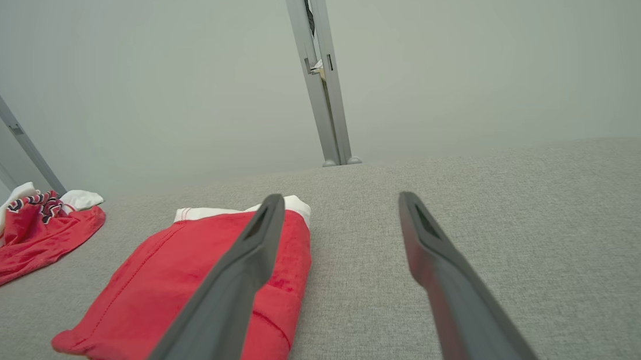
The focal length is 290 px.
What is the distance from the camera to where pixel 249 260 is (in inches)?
3.12

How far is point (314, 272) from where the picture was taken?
0.259 metres

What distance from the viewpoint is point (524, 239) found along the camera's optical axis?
241 millimetres

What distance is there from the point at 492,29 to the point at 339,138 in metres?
0.402

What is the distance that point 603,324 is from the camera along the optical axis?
0.170 m

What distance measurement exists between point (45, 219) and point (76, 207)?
0.226 ft

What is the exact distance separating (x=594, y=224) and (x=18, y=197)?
737mm

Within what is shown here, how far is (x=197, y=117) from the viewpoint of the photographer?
0.789 metres

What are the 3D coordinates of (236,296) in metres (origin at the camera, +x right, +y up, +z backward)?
(-0.020, -0.028, -0.070)

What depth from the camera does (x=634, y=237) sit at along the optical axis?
21.8 cm

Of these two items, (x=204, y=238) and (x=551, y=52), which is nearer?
(x=204, y=238)

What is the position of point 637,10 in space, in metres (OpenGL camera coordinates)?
(0.601, 0.324, -0.485)

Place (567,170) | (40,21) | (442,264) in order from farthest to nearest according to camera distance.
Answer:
(40,21) > (567,170) > (442,264)

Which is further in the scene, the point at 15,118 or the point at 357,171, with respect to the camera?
the point at 15,118

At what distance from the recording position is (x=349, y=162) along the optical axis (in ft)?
2.527

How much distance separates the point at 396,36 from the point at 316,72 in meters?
0.190

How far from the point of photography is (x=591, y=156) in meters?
0.337
